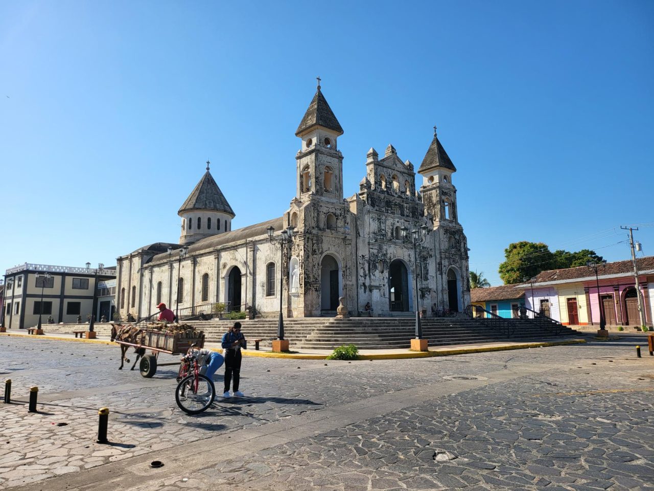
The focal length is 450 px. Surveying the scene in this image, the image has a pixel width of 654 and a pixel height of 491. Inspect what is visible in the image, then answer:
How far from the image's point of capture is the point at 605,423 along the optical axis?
6289 mm

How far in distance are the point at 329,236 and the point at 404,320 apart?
7.24m

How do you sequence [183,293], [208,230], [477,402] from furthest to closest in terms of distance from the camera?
[208,230], [183,293], [477,402]

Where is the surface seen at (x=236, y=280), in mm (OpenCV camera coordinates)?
(-7022, 2710, 34594)

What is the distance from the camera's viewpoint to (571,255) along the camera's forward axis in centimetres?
5775

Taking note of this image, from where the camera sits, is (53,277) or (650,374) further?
(53,277)

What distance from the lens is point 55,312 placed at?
178 ft

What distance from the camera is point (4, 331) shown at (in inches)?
1678

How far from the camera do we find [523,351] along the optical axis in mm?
19609

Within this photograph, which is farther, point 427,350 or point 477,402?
point 427,350

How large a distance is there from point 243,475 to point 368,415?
287 cm

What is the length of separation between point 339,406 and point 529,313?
43886mm

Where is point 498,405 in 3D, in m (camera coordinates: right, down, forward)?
(2.90, 2.71, 7.56)

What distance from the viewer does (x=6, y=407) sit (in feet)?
25.3

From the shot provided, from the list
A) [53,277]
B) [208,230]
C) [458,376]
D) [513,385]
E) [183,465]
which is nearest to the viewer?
[183,465]

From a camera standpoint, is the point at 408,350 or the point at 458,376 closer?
the point at 458,376

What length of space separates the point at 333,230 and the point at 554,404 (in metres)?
21.6

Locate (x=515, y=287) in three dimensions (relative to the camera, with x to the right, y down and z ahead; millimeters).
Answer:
(19780, 4428, 46938)

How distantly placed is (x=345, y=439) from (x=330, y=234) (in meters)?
22.7

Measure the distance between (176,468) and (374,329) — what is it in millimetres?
17883

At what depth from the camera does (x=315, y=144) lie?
28.9 metres

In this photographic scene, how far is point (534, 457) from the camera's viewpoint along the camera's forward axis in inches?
194

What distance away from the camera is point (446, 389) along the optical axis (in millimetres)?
9273
